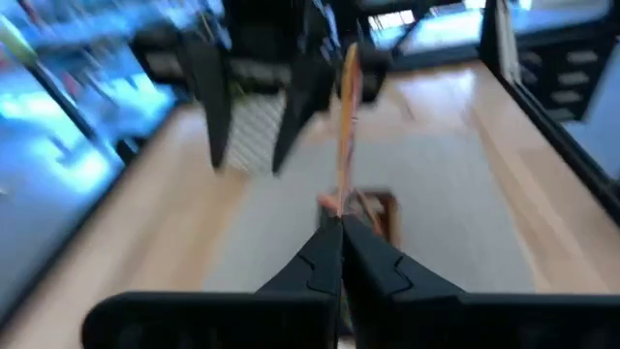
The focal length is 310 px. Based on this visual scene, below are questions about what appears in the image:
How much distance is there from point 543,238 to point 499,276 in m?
0.073

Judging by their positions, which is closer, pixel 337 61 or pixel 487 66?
pixel 337 61

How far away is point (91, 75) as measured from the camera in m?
3.479

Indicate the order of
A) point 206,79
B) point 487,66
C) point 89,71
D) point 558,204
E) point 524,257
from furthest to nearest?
point 89,71 > point 487,66 > point 558,204 > point 524,257 > point 206,79

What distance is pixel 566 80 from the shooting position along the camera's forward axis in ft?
2.207

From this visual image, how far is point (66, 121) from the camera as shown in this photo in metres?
3.127

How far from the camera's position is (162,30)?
0.209 metres

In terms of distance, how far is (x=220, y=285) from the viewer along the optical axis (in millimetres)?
371

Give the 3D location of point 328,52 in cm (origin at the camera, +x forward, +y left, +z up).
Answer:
(22.0, -1.1, 8.8)

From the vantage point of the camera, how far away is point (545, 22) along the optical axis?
0.652m

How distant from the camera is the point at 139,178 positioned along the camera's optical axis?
574 mm

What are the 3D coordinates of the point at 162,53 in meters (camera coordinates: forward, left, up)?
(0.229, 0.110, 0.091)

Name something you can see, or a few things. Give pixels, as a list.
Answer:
- edge-on tea sachet (346,107)

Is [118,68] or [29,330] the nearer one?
[29,330]

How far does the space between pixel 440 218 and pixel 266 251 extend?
218 millimetres

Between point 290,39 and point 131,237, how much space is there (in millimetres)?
396

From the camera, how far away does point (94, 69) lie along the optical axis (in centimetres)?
347.6

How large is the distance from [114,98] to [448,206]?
158.42 inches
